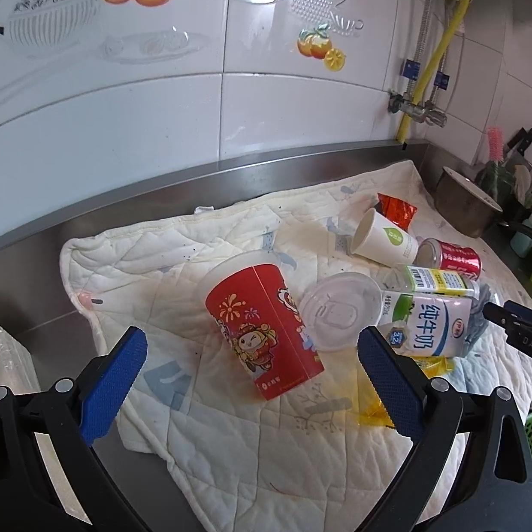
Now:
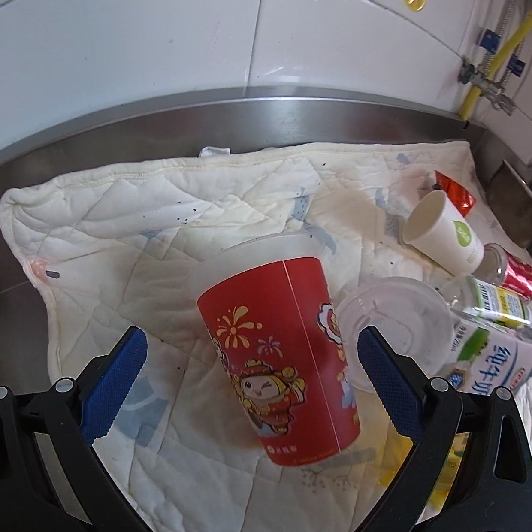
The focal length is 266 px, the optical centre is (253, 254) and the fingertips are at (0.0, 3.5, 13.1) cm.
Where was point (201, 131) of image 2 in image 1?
[192, 196]
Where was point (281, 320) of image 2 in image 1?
[256, 298]
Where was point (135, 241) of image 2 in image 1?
[155, 275]
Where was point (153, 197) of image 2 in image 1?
[168, 242]
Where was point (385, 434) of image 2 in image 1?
[355, 387]
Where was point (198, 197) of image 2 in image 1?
[196, 241]
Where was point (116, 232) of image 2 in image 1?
[143, 268]
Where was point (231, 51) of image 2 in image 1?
[206, 138]
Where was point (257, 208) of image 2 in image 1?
[236, 245]
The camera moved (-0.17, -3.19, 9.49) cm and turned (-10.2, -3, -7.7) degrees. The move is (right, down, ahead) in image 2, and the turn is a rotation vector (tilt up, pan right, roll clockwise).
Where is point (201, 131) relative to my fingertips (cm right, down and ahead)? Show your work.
In image 1: (192, 196)
Lens distortion: too large to triangulate
Depth by eye: about 16.9 cm
Right of the camera: about -3.7 cm
Down from the camera: about -8.7 cm
Offset = (right, down, depth) - fingertips = (-3.7, -8.7, 16.9) - (0.0, 3.5, 13.1) = (-3.7, -12.2, 3.8) cm
Would closing now pinch that exact spot? no
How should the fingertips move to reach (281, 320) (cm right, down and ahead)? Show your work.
In image 1: (256, 298)
Lens distortion: small
Corrected for the turn = (256, 298) rotated by (10.2, 3, 7.7) degrees = (267, 251)
Shift in y = 251 - 320 = -69 px
Pixels from centre = 251 - 254 = -3 px
Depth = (focal length * move down - pixels from centre * move ahead) / shift = (266 * (-3.19) - (-3) * 9.49) / (-69) = (-848.54 - (-28.47)) / (-69) = -820.07 / (-69) = 11.9 cm
Right of the camera = (x - centre x) * depth / focal length = (281 - 253) * 11.9 / 266 = 1.3 cm
Down from the camera = (y - centre y) * depth / focal length = (320 - 254) * 11.9 / 266 = 3.0 cm
Offset = (right, down, depth) - fingertips = (1.3, 3.0, 11.9) - (0.0, 3.5, 13.1) = (1.3, -0.5, -1.2) cm
Would closing now pinch that exact spot? yes
